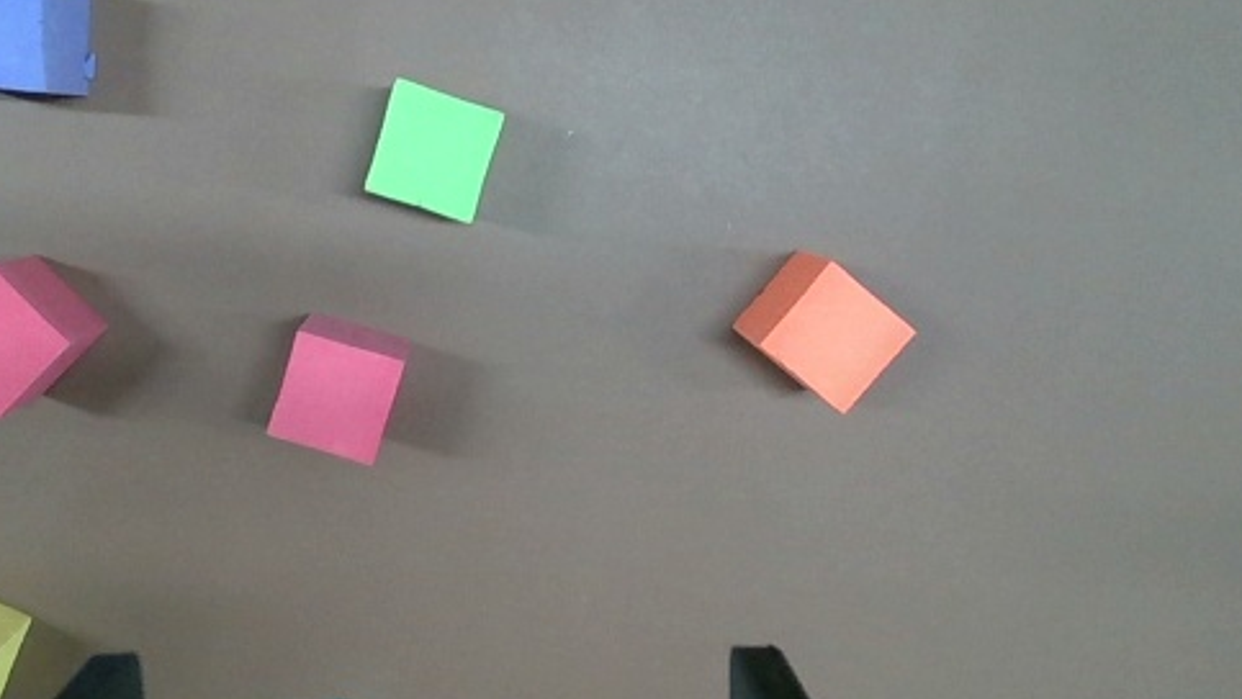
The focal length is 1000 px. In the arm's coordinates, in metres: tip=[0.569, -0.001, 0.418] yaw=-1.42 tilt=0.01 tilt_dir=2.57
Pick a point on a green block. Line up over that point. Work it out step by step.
Green block: at (438, 140)
Where the gripper would land: (484, 313)
Gap right in the picture ≈ -0.021 m
Gap up in the picture ≈ 0.098 m
Picture right, in the arm's axes = (cos(yaw), sin(yaw)) = (cos(-1.42), sin(-1.42)) = (0.150, -0.989)
Picture up, in the arm's axes = (-sin(yaw), cos(yaw)) = (0.989, 0.150)
Move = gap right × picture right + gap up × picture up = -0.021 × (0.150, -0.989) + 0.098 × (0.989, 0.150) = (0.094, 0.035) m
Goal = tip + move = (0.569, -0.001) + (0.094, 0.035) = (0.663, 0.034) m
Distance to move = √(0.094² + 0.035²) = 0.100 m
Lined up already (within 0.02 m)? 0.100 ≥ 0.02, so no
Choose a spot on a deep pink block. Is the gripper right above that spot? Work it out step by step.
Deep pink block: at (16, 327)
Where the gripper would land: (484, 313)
Gap right in the picture ≈ -0.244 m
Gap up in the picture ≈ 0.005 m
Picture right, in the arm's axes = (cos(yaw), sin(yaw)) = (cos(-1.42), sin(-1.42)) = (0.150, -0.989)
Picture up, in the arm's axes = (-sin(yaw), cos(yaw)) = (0.989, 0.150)
Move = gap right × picture right + gap up × picture up = -0.244 × (0.150, -0.989) + 0.005 × (0.989, 0.150) = (-0.032, 0.242) m
Goal = tip + move = (0.569, -0.001) + (-0.032, 0.242) = (0.537, 0.241) m
Distance to move = √((-0.032)² + 0.242²) = 0.244 m
Lined up (within 0.02 m)? 0.244 ≥ 0.02, so no
